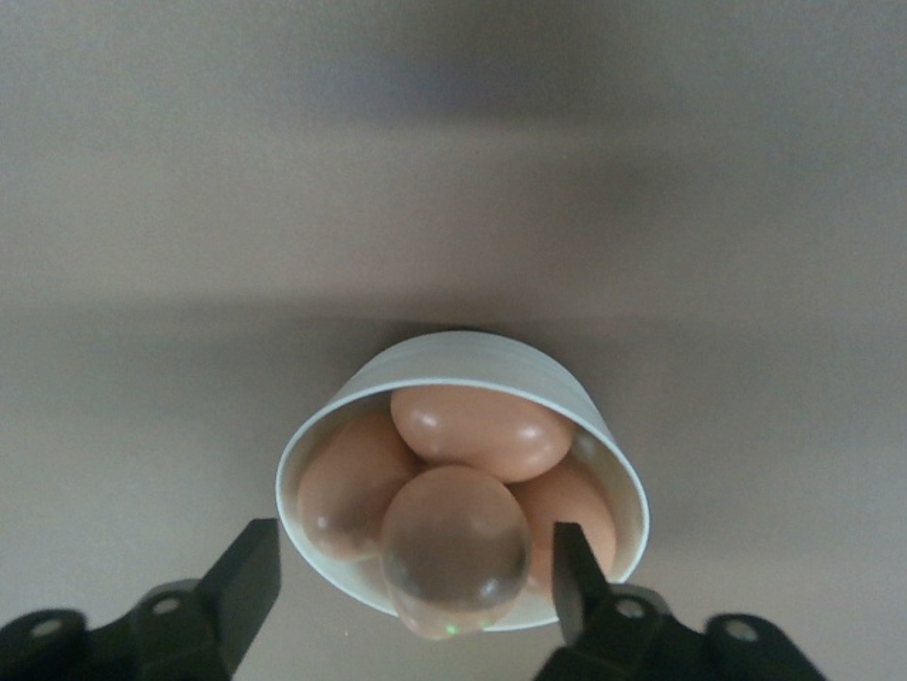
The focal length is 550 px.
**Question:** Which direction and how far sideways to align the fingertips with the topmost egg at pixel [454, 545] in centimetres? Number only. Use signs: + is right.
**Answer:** 1.0

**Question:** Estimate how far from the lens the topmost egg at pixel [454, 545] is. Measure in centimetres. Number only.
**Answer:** 14.0

